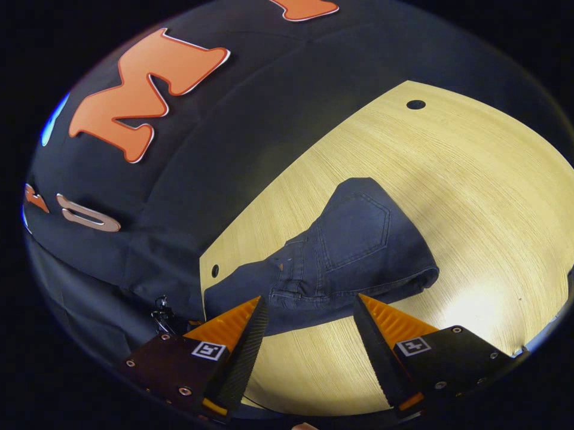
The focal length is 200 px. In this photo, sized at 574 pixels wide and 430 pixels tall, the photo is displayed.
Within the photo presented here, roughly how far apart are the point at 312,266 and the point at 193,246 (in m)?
0.619

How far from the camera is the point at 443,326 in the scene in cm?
15.5

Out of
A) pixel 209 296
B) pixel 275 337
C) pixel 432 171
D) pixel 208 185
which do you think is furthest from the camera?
pixel 209 296

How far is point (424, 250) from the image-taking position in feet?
0.642

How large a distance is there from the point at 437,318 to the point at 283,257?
0.325 metres

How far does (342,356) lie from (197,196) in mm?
581

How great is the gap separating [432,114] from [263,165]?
48.9 centimetres

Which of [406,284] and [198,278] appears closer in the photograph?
[406,284]

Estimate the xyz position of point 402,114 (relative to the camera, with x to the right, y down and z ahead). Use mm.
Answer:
(285, -296, 354)

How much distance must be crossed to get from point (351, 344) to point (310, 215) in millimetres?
320

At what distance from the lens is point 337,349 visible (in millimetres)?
256

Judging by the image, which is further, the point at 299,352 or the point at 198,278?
the point at 198,278

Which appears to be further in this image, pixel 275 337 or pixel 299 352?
pixel 275 337

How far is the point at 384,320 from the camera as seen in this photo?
0.089 m

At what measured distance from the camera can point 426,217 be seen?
0.798ft

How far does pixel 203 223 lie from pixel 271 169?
0.327 metres

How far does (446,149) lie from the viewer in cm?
24.5

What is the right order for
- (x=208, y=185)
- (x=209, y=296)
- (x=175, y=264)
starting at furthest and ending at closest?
(x=175, y=264) > (x=209, y=296) > (x=208, y=185)

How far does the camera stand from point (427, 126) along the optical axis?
0.294m

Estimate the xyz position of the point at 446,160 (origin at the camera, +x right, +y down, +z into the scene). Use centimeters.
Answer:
(28.4, -11.7, 24.0)

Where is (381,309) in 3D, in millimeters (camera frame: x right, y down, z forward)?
(63, 73, 104)

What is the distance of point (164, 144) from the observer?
13.87 inches

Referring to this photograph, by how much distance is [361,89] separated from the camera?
0.401 meters
